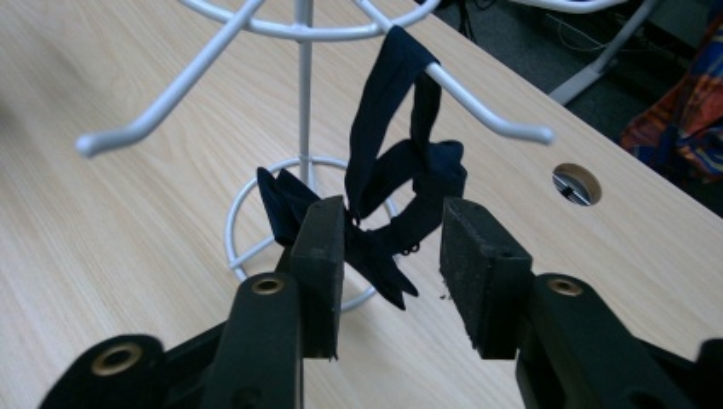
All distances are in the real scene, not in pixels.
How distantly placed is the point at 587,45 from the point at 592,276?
1.64 m

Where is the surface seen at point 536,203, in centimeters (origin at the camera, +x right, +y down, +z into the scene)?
(16.2, -0.2, 33.9)

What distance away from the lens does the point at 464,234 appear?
85 millimetres

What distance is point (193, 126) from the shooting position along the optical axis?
0.33m

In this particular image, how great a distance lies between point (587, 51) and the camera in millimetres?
1525

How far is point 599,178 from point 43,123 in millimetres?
512

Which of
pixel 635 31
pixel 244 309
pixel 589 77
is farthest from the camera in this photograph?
pixel 589 77

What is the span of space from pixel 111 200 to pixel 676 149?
2.991ft

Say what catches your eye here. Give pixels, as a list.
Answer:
- navy bow tie [384, 225]

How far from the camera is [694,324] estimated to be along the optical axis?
300 mm

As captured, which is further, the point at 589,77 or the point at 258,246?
the point at 589,77

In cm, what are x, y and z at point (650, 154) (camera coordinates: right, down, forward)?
(62.9, -11.1, 79.4)

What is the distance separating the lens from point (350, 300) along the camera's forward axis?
0.882 feet

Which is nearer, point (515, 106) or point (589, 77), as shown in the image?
point (515, 106)

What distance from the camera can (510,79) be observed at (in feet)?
1.38

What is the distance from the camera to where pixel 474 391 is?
9.92 inches

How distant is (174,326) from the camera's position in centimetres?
24.8

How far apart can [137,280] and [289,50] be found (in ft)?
0.88
